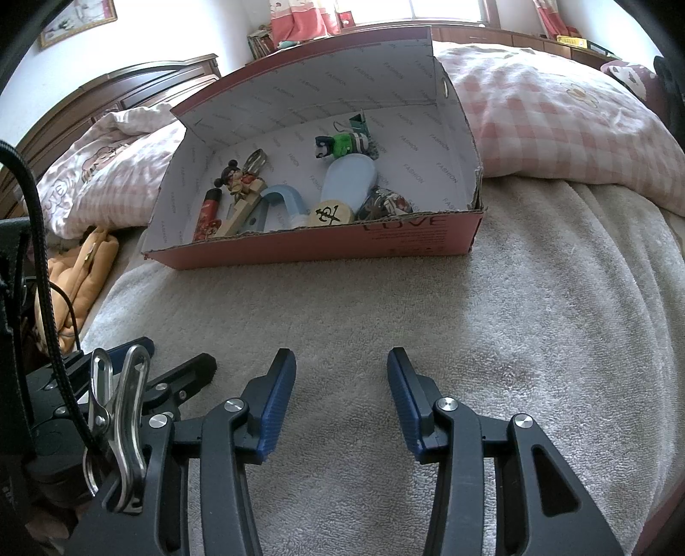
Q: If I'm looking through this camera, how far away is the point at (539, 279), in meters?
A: approx. 0.131 meters
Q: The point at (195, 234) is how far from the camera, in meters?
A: approx. 0.226 meters
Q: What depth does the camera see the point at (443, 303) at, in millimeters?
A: approx. 142 millimeters
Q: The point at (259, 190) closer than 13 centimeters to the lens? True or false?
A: false
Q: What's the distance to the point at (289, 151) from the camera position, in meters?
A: approx. 0.233 meters
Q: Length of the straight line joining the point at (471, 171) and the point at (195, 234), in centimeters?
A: approx. 24.0 centimeters
